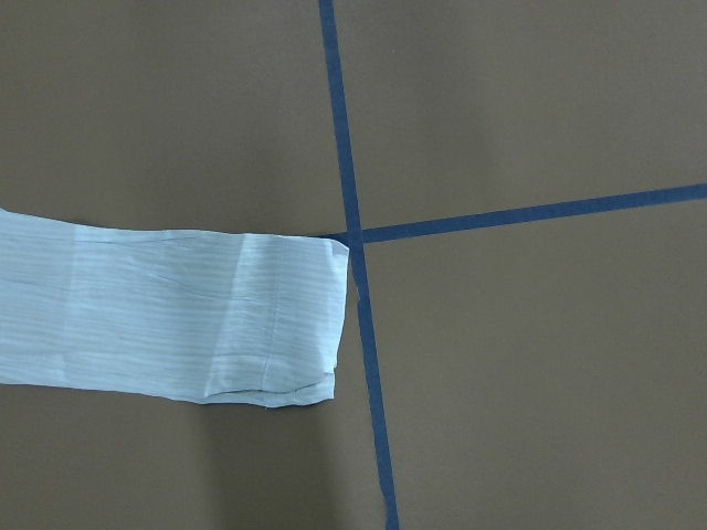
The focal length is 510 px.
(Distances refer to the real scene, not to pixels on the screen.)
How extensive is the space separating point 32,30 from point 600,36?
40.3cm

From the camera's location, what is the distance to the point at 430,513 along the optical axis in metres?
0.365

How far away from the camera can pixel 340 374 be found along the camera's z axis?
14.40 inches

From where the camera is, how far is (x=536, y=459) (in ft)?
1.184

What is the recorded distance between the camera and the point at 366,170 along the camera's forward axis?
360 millimetres

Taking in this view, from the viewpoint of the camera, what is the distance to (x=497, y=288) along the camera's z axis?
0.359m

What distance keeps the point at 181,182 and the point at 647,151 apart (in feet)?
1.073

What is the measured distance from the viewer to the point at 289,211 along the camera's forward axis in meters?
0.363

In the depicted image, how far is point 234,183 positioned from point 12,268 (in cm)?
17.4

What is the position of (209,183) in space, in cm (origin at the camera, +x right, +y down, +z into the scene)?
(-10.4, -5.7, 36.4)

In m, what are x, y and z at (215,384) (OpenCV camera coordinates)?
(-0.099, 0.086, 0.363)

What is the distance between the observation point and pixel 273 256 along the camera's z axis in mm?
362

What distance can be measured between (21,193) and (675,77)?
470 mm

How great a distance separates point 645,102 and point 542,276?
0.457 feet

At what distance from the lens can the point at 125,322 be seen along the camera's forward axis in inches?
14.47

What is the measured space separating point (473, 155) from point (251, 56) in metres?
0.171

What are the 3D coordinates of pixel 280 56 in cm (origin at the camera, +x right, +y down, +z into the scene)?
(-5.3, -14.6, 36.0)

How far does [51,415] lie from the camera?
37.4 cm
